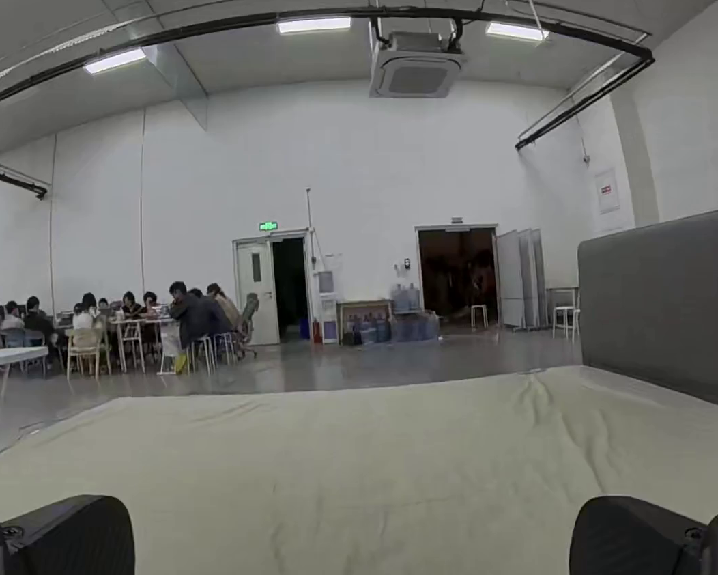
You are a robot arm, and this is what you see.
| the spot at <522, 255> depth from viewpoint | 258.2 inches |
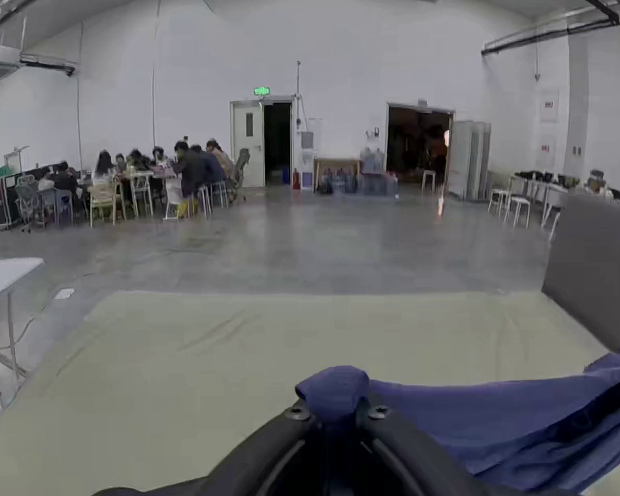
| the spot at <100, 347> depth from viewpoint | 31.6 inches |
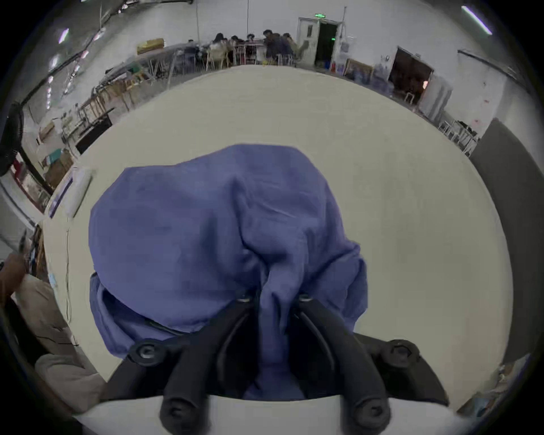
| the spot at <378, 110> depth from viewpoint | 16.8 inches |
